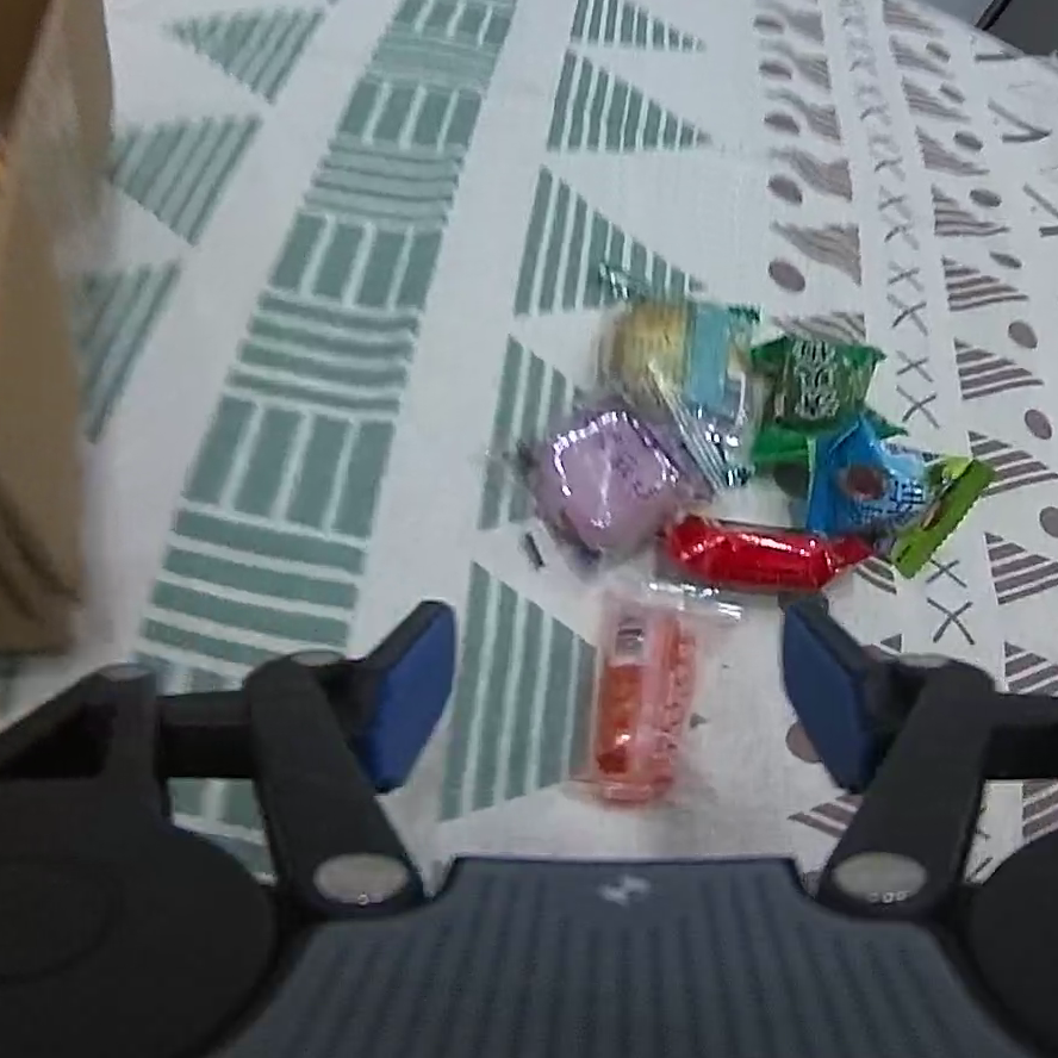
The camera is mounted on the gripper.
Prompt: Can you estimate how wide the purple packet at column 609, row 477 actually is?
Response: I'd estimate 4.3 cm.

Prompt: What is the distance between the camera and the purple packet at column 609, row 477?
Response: It's 25.2 cm away.

